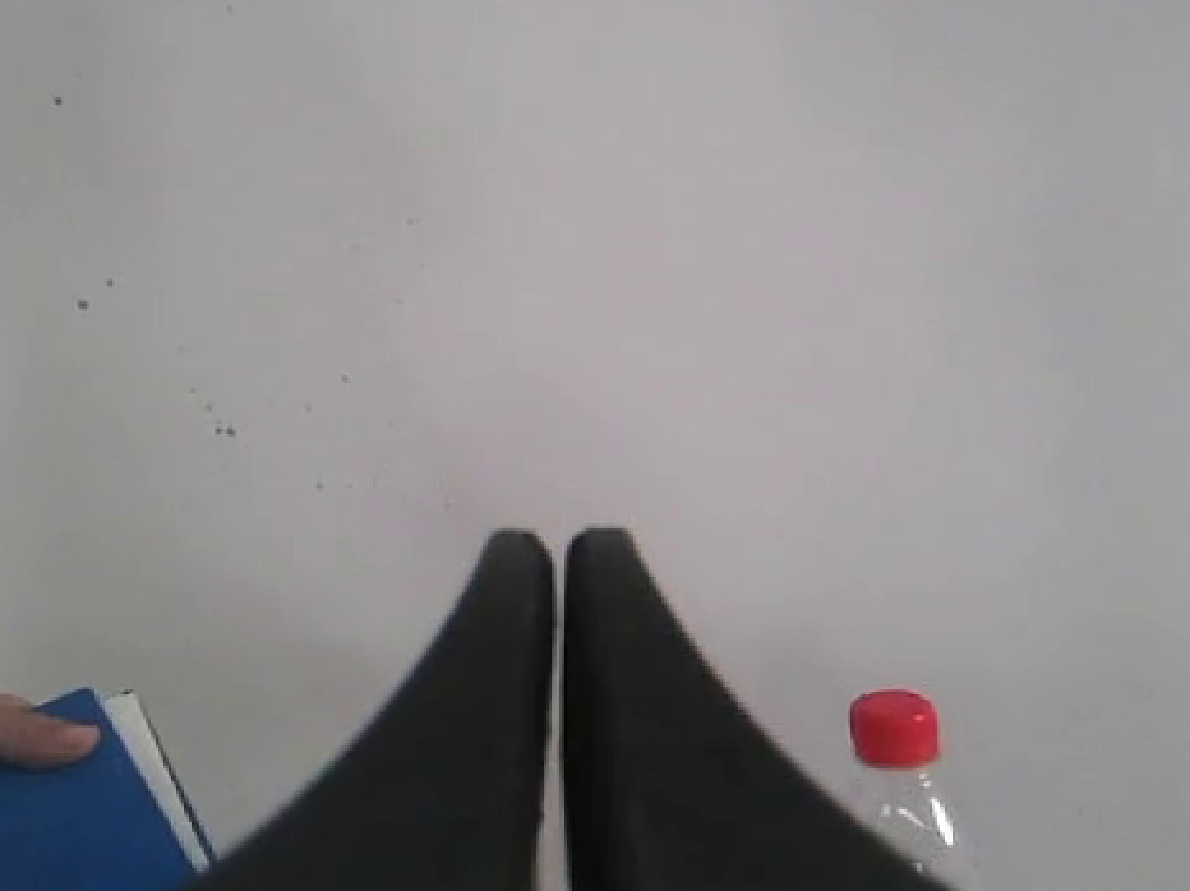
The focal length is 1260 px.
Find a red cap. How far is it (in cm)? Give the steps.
Position in the image: (895, 721)
Opposite edges: (851, 728), (938, 728)
Size in the image = 938 − 851 = 87 px
Physical size ≈ 3.2 cm
Depth = focal length × physical size / size in the image = 1260 × 3.2 / 87 = 46.3 cm
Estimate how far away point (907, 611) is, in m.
0.658
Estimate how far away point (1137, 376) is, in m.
0.608
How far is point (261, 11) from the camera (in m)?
0.729
